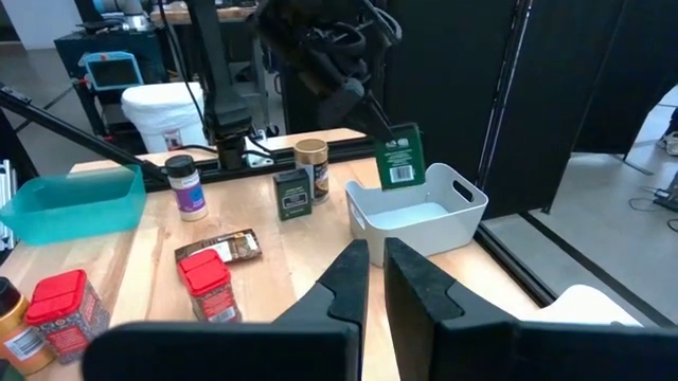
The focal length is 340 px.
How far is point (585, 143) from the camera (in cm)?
246.7
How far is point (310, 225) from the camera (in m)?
0.591
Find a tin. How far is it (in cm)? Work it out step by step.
Position in the image: (399, 157)
Opposite edges: (395, 125), (404, 186)
Apparent size = √((404 − 395)² + (186 − 125)²) = 62 px
Physical size ≈ 8.2 cm
Depth = focal length × physical size ÷ apparent size = 340 × 8.2 ÷ 62 = 45.0 cm
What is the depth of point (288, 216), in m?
0.600
